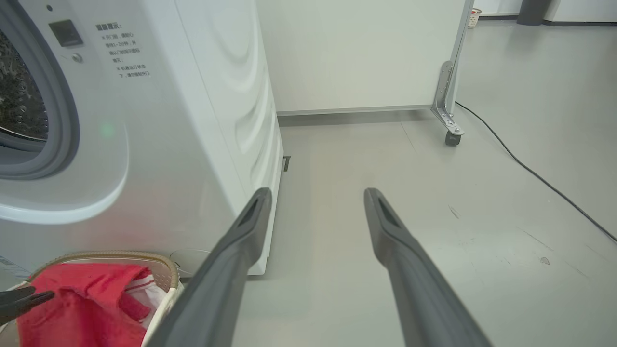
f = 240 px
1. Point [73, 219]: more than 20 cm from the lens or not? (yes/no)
Yes.
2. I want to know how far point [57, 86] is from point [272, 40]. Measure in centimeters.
62.3 cm.
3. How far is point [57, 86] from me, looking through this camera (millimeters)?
228 mm.
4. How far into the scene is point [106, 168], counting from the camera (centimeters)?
29.7 cm.
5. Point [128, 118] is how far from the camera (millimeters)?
236 mm.
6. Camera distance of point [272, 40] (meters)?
0.718 m.
